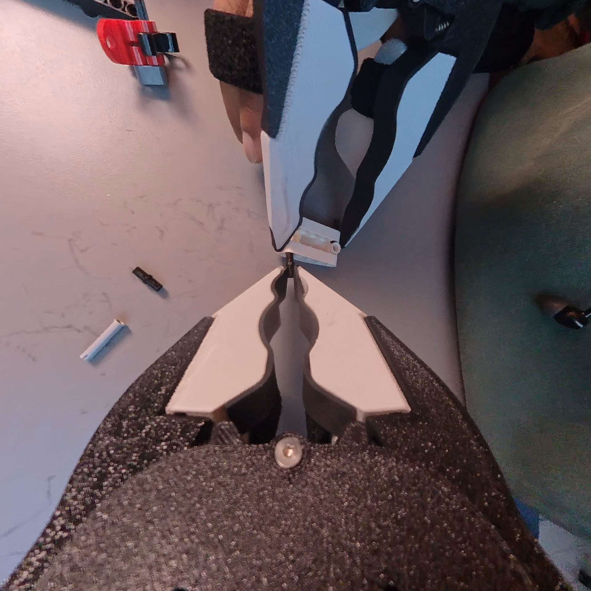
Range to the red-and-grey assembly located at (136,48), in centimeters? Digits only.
12.9
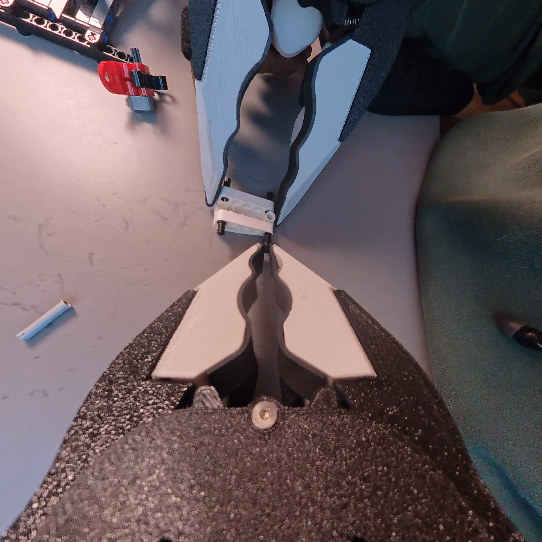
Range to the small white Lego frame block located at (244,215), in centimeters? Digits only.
15.5
